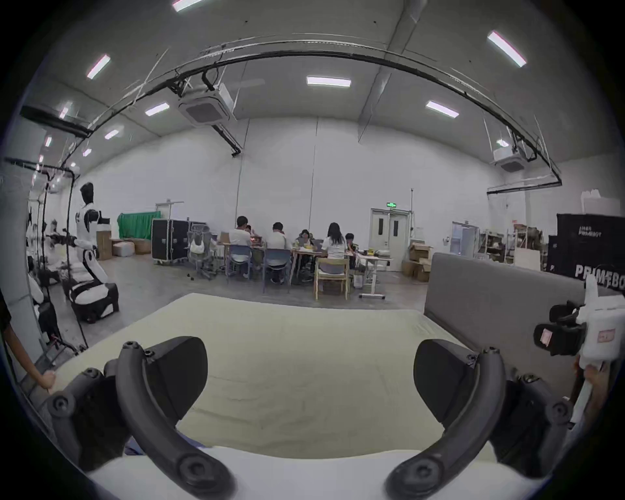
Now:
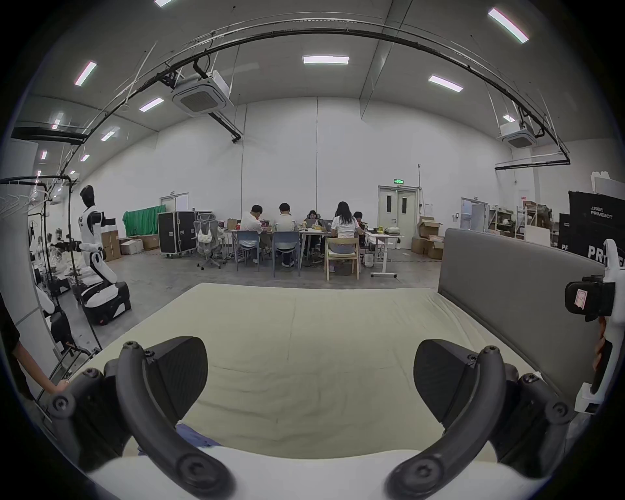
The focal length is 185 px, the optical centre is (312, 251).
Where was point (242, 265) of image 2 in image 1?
[232, 279]
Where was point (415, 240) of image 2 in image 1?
[405, 263]
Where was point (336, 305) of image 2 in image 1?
[324, 323]
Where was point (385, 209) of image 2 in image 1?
[377, 232]
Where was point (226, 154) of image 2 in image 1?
[224, 167]
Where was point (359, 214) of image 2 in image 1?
[351, 235]
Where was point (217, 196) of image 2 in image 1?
[212, 207]
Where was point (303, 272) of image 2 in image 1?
[293, 290]
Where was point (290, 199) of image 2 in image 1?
[284, 217]
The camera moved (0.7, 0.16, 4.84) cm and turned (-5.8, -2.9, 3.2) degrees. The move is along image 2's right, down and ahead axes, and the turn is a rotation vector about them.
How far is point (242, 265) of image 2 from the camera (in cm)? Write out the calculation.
Match in image 1: (232, 279)
Lens distortion: small
Without the rotation = (232, 279) rotated by (5.8, 2.9, -3.2) degrees = (245, 264)
Parallax in x = 245 - 242 = 3 px, too small to triangulate
Estimated depth ~ 392.8 cm
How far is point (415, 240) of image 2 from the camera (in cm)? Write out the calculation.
Match in image 1: (405, 263)
Lens distortion: too large to triangulate
Estimated depth ~ 562.5 cm
